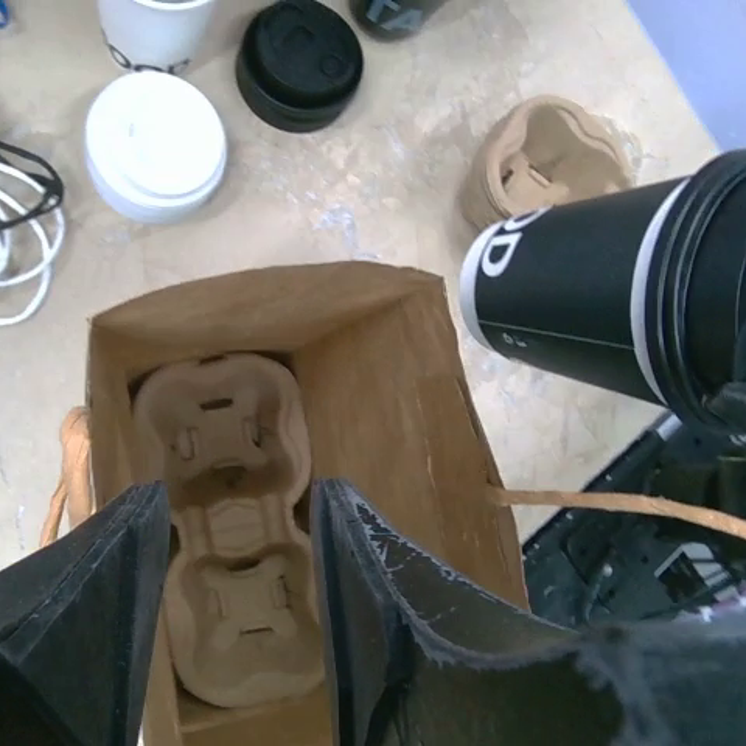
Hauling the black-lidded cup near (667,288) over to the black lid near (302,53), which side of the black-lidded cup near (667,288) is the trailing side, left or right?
Right.
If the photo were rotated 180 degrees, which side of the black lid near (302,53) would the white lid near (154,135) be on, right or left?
Right.
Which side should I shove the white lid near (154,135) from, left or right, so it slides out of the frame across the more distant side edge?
Left.
